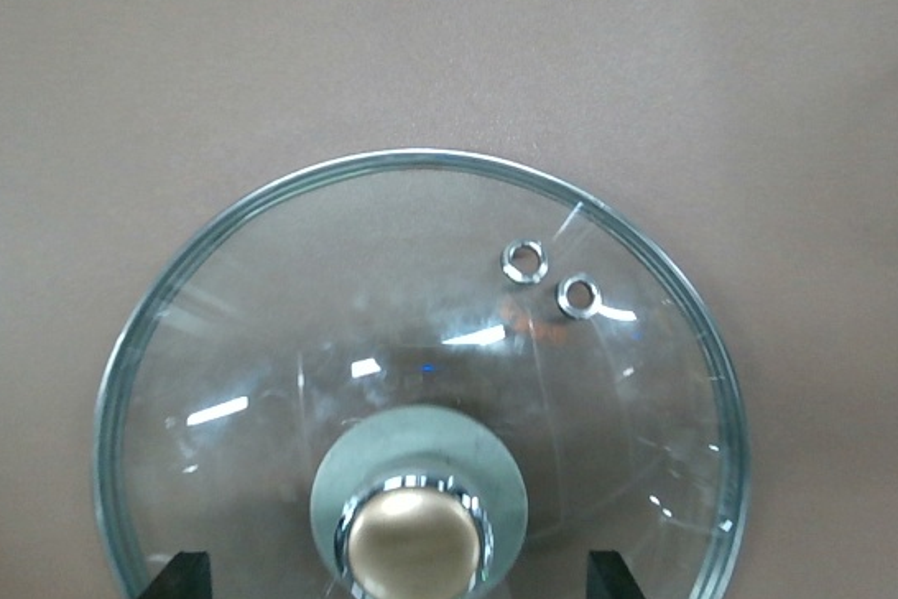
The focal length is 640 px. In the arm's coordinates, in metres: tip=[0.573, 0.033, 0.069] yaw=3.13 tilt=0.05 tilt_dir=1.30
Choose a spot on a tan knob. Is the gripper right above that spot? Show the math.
Tan knob: at (411, 538)
Spot straight below the gripper: (405, 537)
Gap right in the image ≈ 0.002 m
Gap up in the image ≈ -0.001 m
Image right, in the arm's axes = (cos(yaw), sin(yaw)) = (cos(3.13), sin(3.13)) = (-1.000, 0.012)
Image up, in the arm's axes = (-sin(yaw), cos(yaw)) = (-0.012, -1.000)
Move = gap right × image right + gap up × image up = 0.002 × (-1.000, 0.012) + (-0.001) × (-0.012, -1.000) = (-0.002, 0.001) m
Target = tip + move = (0.573, 0.033) + (-0.002, 0.001) = (0.571, 0.034) m
Length of the move = √((-0.002)² + 0.001²) = 0.002 m
Lined up (within 0.02 m)? 0.002 < 0.02, so yes
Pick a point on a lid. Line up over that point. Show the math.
Lid: at (420, 379)
Spot straight below the gripper: (405, 537)
Gap right in the image ≈ 0.003 m
Gap up in the image ≈ 0.032 m
Image right, in the arm's axes = (cos(yaw), sin(yaw)) = (cos(3.13), sin(3.13)) = (-1.000, 0.012)
Image up, in the arm's axes = (-sin(yaw), cos(yaw)) = (-0.012, -1.000)
Move = gap right × image right + gap up × image up = 0.003 × (-1.000, 0.012) + 0.032 × (-0.012, -1.000) = (-0.003, -0.032) m
Target = tip + move = (0.573, 0.033) + (-0.003, -0.032) = (0.570, 0.001) m
Length of the move = √((-0.003)² + (-0.032)²) = 0.032 m
Already lined up (within 0.02 m)? 0.032 ≥ 0.02, so no
